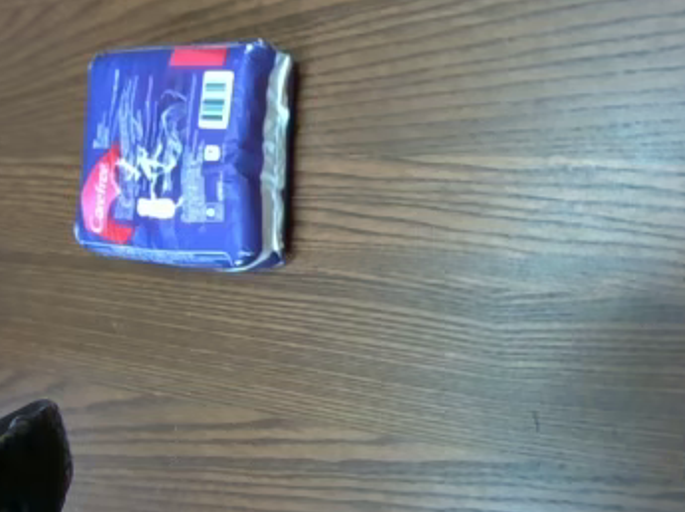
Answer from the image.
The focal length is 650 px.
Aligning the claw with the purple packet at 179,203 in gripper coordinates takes 11.4 cm to the left and 8.3 cm down.
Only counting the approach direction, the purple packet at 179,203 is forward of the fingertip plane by 26.2 cm.
